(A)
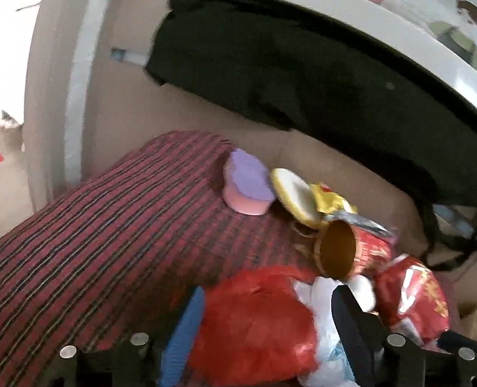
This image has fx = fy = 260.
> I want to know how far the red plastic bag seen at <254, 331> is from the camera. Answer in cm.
11.5 cm
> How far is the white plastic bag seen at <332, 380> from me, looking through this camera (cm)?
13.2 cm
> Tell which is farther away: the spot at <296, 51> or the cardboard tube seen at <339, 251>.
The spot at <296, 51>
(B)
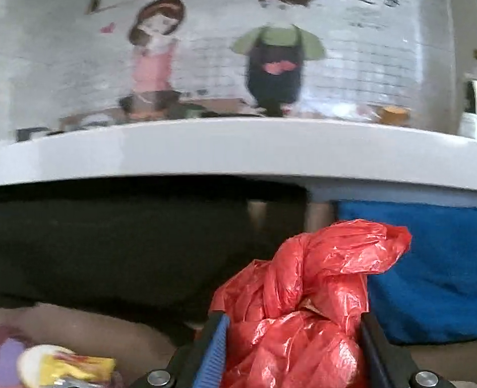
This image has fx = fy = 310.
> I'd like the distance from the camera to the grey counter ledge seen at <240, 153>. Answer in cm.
28.6 cm
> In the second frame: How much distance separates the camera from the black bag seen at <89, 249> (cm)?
33.4 cm
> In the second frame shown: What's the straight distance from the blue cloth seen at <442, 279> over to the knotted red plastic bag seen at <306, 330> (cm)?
27.4 cm
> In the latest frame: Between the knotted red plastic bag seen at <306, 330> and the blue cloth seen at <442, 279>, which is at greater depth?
The blue cloth
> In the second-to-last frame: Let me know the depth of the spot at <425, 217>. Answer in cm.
33.8 cm
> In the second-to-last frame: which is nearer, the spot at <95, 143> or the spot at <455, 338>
The spot at <455, 338>
